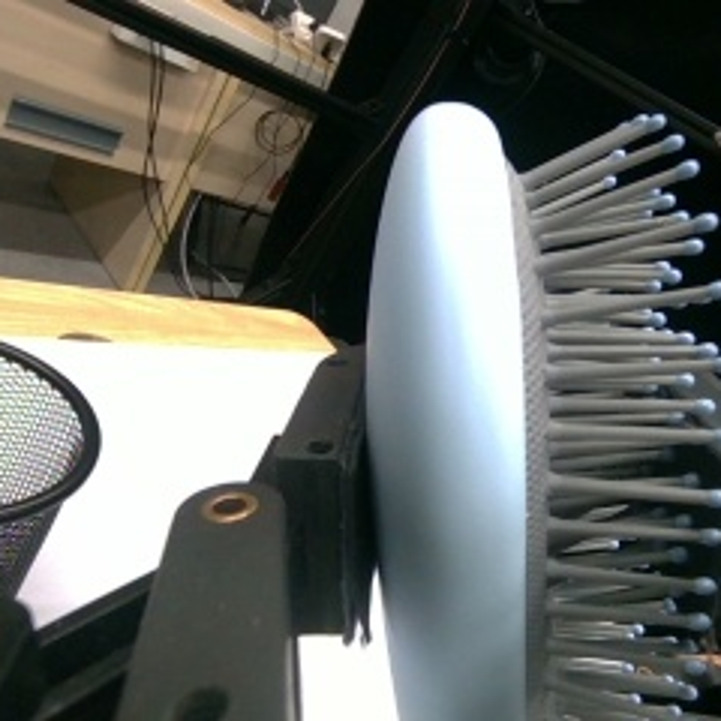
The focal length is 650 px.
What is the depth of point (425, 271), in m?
0.076
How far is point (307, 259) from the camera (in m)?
1.475
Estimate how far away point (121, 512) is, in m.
0.323
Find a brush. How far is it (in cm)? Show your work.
Location: (554, 521)
Opposite edges: (368, 411), (713, 411)
Span in the image = 713 - 368 = 345 px
Actual span ~ 4.5 cm
Distance = focal length * actual span / span in the image = 650 * 4.5 / 345 = 8.5 cm
